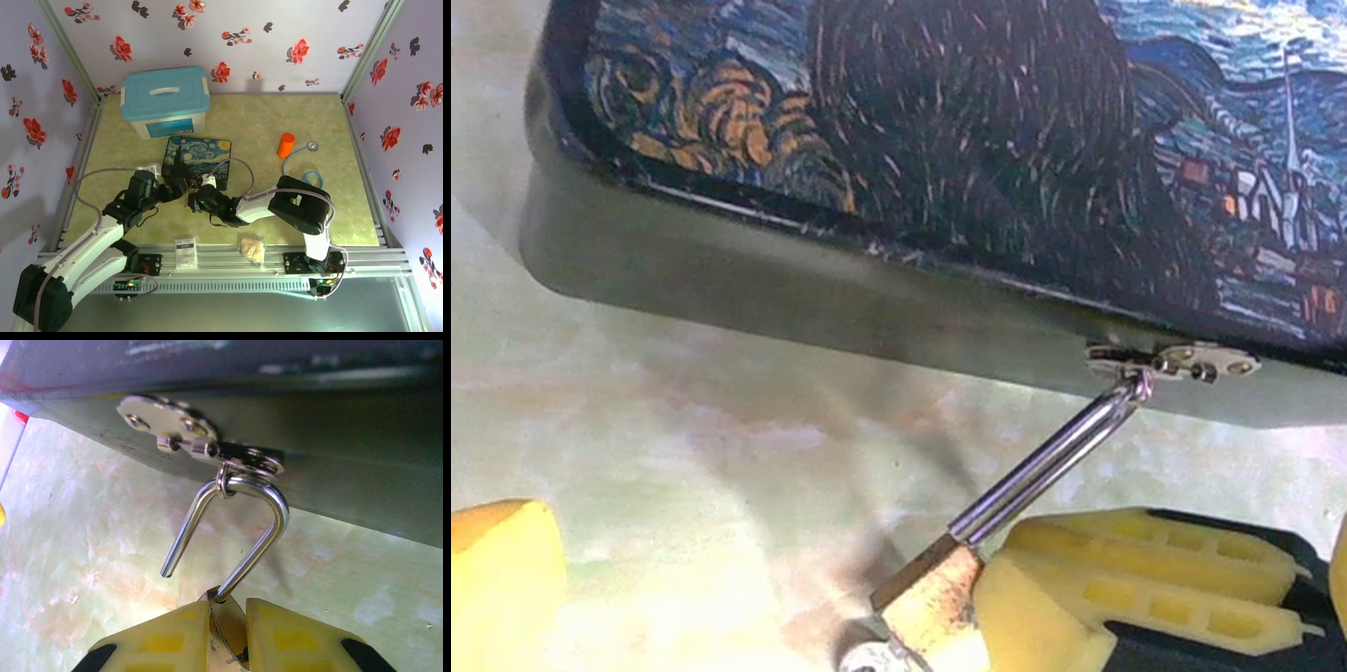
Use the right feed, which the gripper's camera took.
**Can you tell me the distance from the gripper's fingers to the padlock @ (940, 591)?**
9.1 cm

